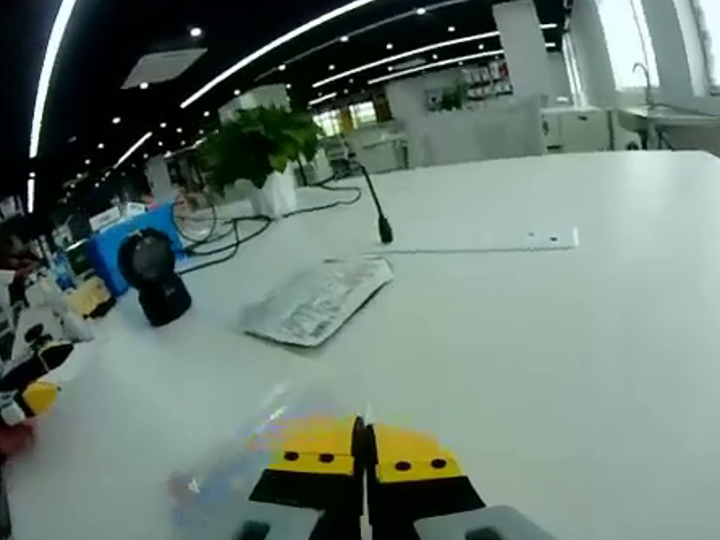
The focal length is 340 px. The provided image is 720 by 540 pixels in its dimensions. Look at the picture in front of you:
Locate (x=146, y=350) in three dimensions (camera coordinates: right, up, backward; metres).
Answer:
(-0.287, -0.109, -0.388)

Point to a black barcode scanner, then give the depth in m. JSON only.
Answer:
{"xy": [159, 280], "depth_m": 0.438}

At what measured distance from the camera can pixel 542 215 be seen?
1.410 feet

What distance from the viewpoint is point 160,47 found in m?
2.783

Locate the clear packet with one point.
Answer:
(228, 468)

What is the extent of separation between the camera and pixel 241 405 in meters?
0.255

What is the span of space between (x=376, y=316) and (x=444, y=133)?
879 millimetres

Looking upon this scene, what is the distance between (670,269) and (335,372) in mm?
329

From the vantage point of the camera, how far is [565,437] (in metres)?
0.150

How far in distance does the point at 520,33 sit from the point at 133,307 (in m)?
5.554

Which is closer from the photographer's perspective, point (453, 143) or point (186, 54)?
point (453, 143)

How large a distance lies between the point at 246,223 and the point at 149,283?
526 millimetres

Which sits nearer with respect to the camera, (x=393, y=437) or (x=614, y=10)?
(x=393, y=437)

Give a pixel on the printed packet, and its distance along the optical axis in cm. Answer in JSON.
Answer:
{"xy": [319, 301], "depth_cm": 35.7}

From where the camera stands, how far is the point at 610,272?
0.265 m

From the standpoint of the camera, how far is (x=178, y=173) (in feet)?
16.482

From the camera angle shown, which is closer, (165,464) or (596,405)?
(596,405)

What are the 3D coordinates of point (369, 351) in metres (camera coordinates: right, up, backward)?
(0.008, -0.068, -0.280)

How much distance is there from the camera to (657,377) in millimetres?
151

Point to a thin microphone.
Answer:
[374, 204]

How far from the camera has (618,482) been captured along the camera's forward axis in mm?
110
